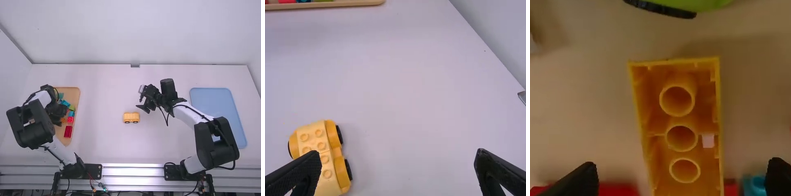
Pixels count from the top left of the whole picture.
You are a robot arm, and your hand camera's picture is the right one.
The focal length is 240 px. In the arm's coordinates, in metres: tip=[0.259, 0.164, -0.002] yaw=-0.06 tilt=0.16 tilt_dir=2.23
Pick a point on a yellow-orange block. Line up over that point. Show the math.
Yellow-orange block: at (681, 130)
Spot straight below the gripper: (681, 163)
Offset right in the image ≈ -0.001 m
Offset up in the image ≈ 0.014 m
Image right, in the arm's axes = (cos(yaw), sin(yaw)) = (cos(-0.06), sin(-0.06)) = (0.998, -0.060)
Image up, in the arm's axes = (-sin(yaw), cos(yaw)) = (0.060, 0.998)
Move = offset right * image right + offset up * image up = -0.001 * (0.998, -0.060) + 0.014 * (0.060, 0.998) = (0.000, 0.014) m
Goal = tip + move = (0.259, 0.164) + (0.000, 0.014) = (0.259, 0.178) m
Distance to move = sqrt(0.000^2 + 0.014^2) = 0.014 m
Lined up to begin with (within 0.02 m)? 0.014 < 0.02, so yes
